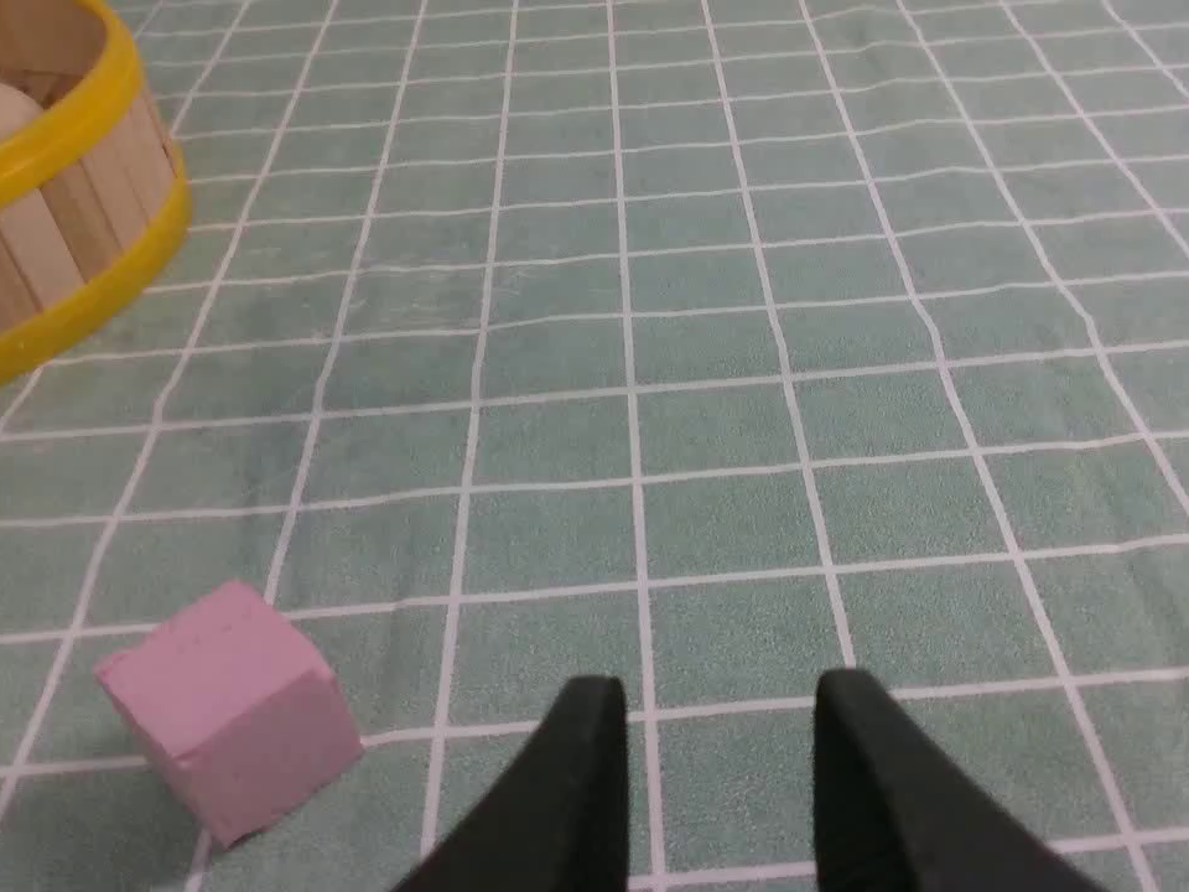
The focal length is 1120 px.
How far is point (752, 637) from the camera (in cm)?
27.6
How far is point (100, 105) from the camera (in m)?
0.378
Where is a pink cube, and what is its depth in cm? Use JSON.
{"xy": [226, 708], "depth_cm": 22.5}
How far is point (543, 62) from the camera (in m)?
0.531
